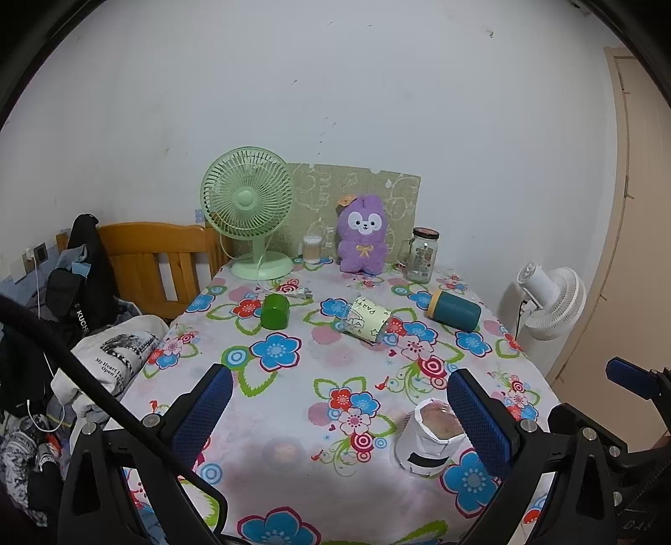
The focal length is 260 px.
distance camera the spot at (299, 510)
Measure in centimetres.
18.8
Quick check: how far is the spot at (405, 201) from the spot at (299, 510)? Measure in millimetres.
768
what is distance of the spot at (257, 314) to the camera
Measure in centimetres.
50.1
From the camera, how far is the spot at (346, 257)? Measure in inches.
27.5
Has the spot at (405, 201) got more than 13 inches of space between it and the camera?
yep
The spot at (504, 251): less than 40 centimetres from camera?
nope
